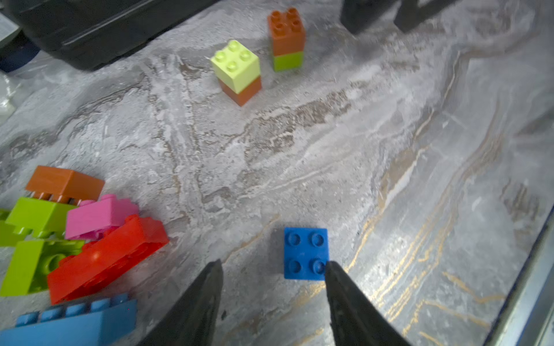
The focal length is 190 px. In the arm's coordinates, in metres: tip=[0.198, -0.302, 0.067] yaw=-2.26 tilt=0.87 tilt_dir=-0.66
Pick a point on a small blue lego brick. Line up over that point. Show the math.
Small blue lego brick: at (306, 253)
Spot straight below the gripper: (276, 264)
Offset right in the image ≈ 0.021 m
Offset up in the image ≈ 0.007 m
Image right, in the arm's axes = (cos(yaw), sin(yaw)) = (cos(-2.26), sin(-2.26)) = (-0.636, -0.772)
Image up, in the arm's axes = (-sin(yaw), cos(yaw)) = (0.772, -0.636)
Move = offset right × image right + offset up × image up = 0.021 × (-0.636, -0.772) + 0.007 × (0.772, -0.636) = (-0.008, -0.021) m
New position = tip + move = (0.198, -0.302) + (-0.008, -0.021) = (0.190, -0.323) m
Length of the move = √((-0.008)² + (-0.021)²) = 0.022 m
Lined up to begin with (within 0.02 m)? 0.022 ≥ 0.02, so no
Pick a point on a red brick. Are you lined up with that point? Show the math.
Red brick: at (104, 257)
Spot straight below the gripper: (276, 264)
Offset right in the image ≈ -0.113 m
Offset up in the image ≈ 0.005 m
Image right, in the arm's axes = (cos(yaw), sin(yaw)) = (cos(-2.26), sin(-2.26)) = (-0.636, -0.772)
Image up, in the arm's axes = (-sin(yaw), cos(yaw)) = (0.772, -0.636)
Move = offset right × image right + offset up × image up = -0.113 × (-0.636, -0.772) + 0.005 × (0.772, -0.636) = (0.076, 0.084) m
New position = tip + move = (0.198, -0.302) + (0.076, 0.084) = (0.274, -0.218) m
Length of the move = √(0.076² + 0.084²) = 0.113 m
Lined up (within 0.02 m)? 0.113 ≥ 0.02, so no
